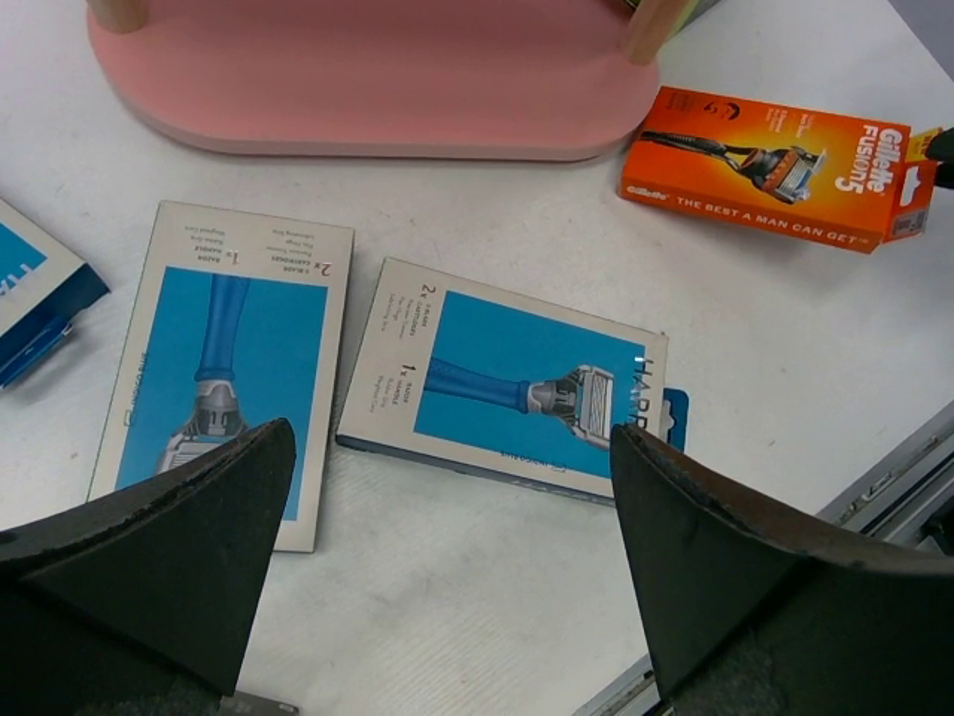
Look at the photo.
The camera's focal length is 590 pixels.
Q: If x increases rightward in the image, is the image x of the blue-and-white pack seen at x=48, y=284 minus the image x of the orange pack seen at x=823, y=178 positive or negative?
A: Negative
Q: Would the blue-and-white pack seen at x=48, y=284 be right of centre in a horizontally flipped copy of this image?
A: Yes
